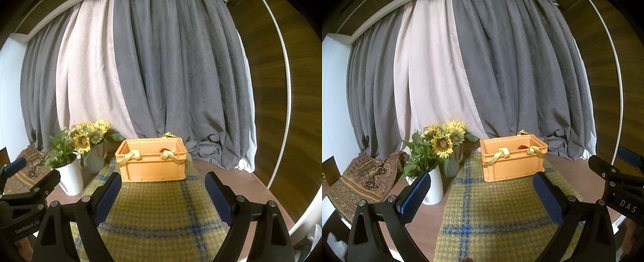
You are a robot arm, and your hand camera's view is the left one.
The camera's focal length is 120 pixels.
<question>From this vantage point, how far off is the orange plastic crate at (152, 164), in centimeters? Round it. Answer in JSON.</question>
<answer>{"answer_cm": 50}</answer>
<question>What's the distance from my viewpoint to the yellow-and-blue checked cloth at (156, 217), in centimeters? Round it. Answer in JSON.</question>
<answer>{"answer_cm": 34}</answer>
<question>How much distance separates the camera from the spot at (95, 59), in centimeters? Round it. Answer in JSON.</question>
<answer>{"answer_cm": 52}</answer>
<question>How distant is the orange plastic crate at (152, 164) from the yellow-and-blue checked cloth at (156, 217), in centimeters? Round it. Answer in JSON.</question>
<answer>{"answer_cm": 22}</answer>
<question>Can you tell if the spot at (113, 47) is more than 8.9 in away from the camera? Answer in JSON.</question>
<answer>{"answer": true}</answer>
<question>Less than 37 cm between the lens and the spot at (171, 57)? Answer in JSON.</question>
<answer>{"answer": false}</answer>
